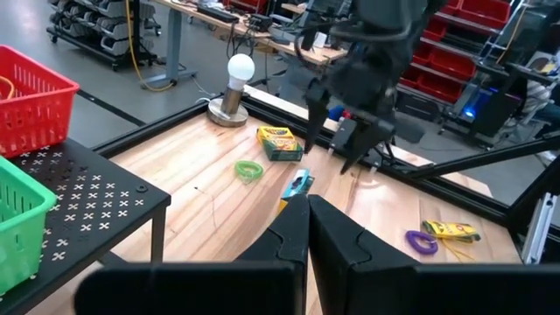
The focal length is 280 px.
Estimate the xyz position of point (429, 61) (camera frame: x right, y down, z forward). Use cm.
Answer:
(190.5, -127.6, 364.8)

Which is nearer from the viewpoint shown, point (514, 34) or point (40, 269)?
point (40, 269)

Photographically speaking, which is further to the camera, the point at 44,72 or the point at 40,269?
the point at 44,72

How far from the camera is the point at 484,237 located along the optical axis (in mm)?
551

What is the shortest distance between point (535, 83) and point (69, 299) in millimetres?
4352

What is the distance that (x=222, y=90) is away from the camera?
289.5 cm

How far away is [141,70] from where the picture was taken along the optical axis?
2780 mm

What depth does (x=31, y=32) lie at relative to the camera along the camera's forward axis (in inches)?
112.27

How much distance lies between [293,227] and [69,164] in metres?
0.257

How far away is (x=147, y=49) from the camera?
285.4cm

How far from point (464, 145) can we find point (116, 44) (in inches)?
151.24

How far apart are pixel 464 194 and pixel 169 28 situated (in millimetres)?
2640

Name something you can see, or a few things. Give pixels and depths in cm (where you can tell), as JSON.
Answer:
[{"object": "standing box", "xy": [277, 143], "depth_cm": 59.5}, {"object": "green band", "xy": [249, 171]}]

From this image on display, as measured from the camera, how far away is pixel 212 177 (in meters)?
0.495

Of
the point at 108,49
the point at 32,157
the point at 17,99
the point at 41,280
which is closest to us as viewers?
the point at 41,280

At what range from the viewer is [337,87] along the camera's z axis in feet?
1.012

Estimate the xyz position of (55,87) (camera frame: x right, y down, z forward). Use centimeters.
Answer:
(-20.6, -6.6, 25.5)

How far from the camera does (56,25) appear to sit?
2714mm
